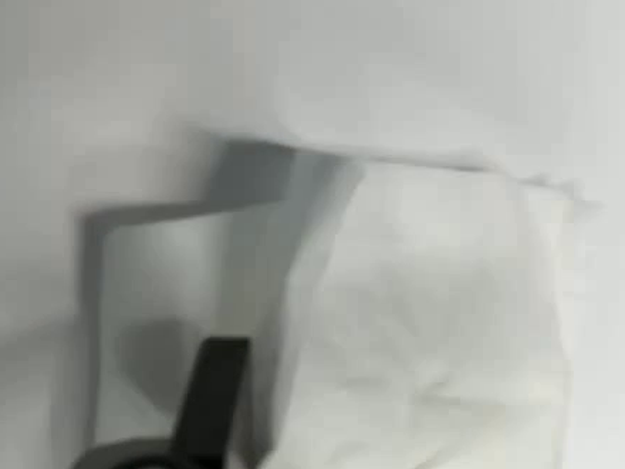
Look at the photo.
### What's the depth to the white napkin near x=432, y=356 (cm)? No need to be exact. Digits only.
20

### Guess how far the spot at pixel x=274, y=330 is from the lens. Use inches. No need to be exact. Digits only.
7

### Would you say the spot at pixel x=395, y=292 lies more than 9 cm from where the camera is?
yes

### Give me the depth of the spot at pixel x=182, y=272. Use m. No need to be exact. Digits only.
0.18

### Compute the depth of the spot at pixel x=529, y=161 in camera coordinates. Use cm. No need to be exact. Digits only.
22

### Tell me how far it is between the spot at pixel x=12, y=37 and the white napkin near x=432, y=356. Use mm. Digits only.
97

